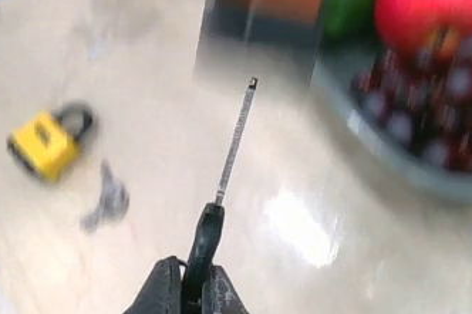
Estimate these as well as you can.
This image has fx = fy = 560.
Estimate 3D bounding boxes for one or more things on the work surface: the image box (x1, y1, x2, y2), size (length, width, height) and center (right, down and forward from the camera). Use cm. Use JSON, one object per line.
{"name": "yellow padlock", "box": [7, 104, 95, 183], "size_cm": [7.0, 4.8, 3.1], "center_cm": [-14.1, -1.5, 44.0]}

